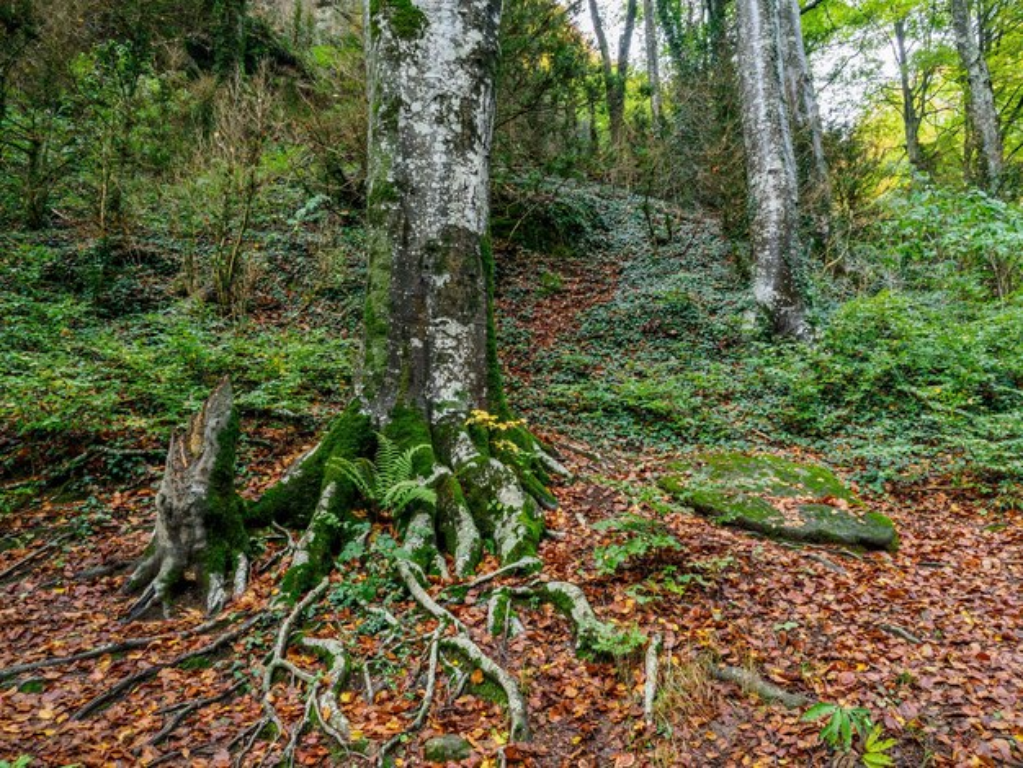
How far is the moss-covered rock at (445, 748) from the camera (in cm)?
253.3
